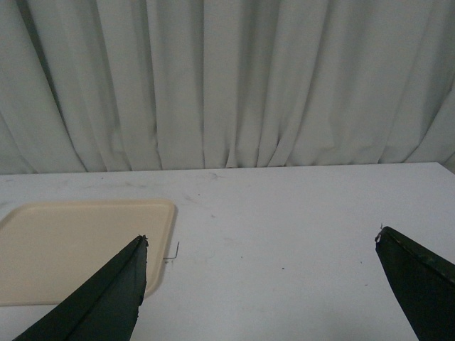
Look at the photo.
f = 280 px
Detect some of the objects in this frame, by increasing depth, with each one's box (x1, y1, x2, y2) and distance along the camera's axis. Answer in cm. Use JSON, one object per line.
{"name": "beige plastic tray", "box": [0, 200, 174, 305], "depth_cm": 45.4}
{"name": "gray curtain", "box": [0, 0, 455, 173], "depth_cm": 51.1}

